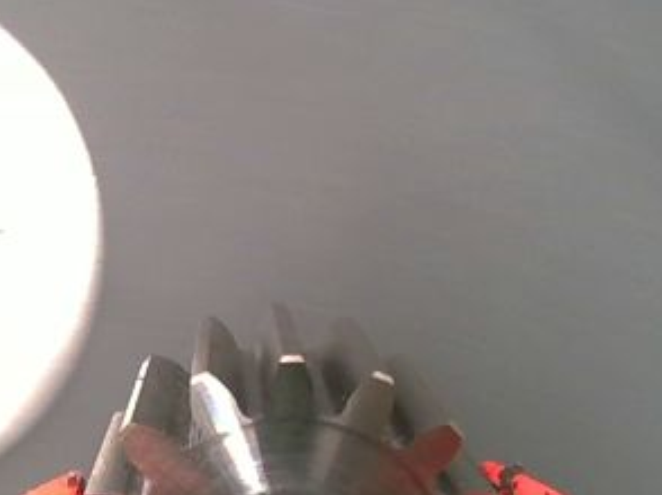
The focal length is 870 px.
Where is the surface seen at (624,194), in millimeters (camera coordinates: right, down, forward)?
(69, -12, 221)

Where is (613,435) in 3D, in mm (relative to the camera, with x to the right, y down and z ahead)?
(69, 47, 223)

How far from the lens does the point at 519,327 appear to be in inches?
8.64

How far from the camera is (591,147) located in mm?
220

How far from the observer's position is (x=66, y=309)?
0.207 metres

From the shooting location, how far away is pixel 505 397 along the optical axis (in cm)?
22.0

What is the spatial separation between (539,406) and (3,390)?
13.2 centimetres

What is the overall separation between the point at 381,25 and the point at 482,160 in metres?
0.040

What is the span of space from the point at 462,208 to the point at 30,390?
11.5 cm

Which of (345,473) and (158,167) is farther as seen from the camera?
(158,167)

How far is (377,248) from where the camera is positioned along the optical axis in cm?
21.6

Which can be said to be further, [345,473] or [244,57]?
[244,57]

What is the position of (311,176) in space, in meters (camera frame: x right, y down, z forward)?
(-0.005, -0.017, 0.214)

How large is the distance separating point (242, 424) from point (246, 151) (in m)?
0.138

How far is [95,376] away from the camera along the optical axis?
0.690 ft

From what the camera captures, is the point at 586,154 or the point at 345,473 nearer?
the point at 345,473

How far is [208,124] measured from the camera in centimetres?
21.2

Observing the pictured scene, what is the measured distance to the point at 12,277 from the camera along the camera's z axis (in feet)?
0.666

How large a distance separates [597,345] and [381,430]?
151mm

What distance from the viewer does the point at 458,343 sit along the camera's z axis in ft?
0.717
